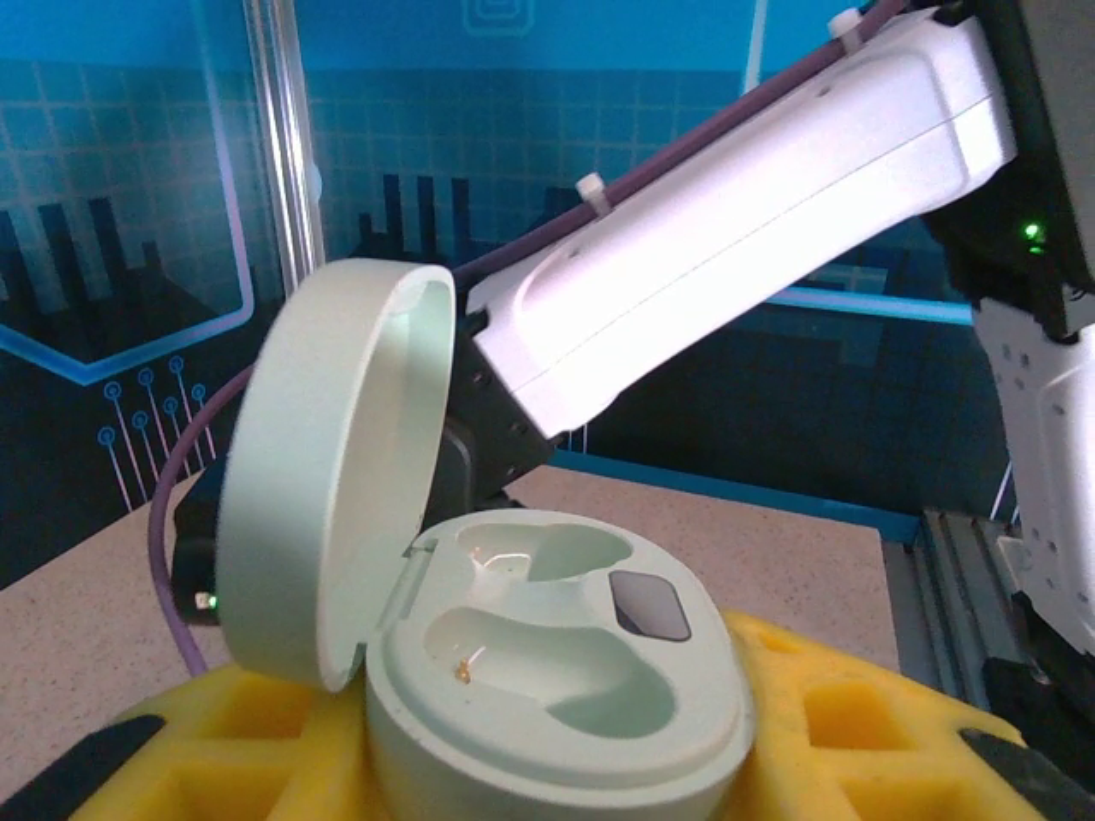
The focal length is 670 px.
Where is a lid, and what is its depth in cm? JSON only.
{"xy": [336, 437], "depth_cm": 4.9}
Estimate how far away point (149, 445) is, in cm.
66.9
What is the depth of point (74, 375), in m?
0.58
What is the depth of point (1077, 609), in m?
0.31
